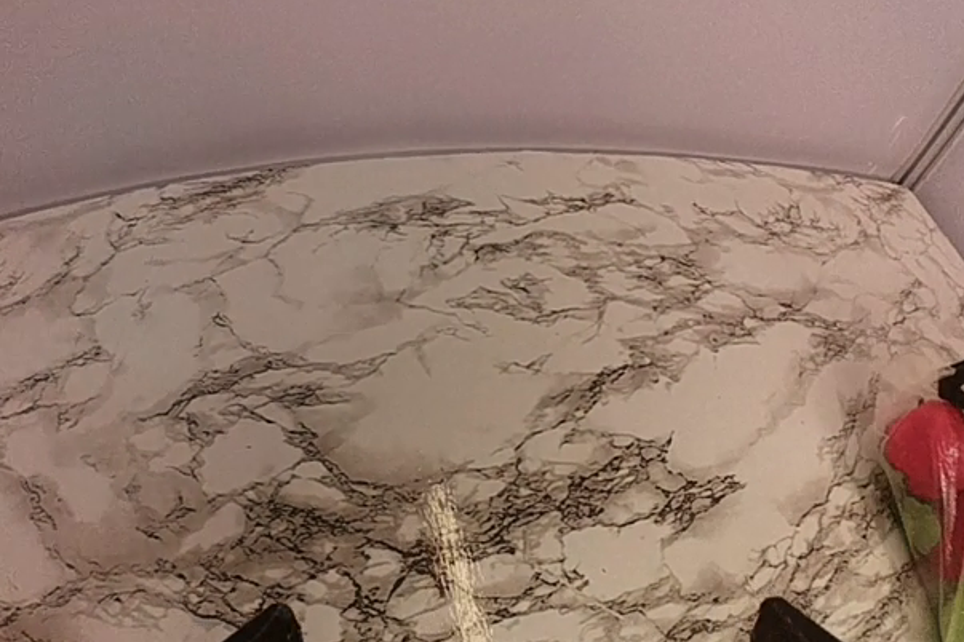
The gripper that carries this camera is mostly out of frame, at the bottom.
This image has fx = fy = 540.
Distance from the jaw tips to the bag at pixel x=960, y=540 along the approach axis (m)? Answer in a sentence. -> I'd say 0.120 m.
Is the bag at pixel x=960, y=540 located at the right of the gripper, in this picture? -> Yep.
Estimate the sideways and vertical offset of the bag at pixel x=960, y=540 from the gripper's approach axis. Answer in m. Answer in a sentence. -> Go 0.280 m right and 0.124 m down.
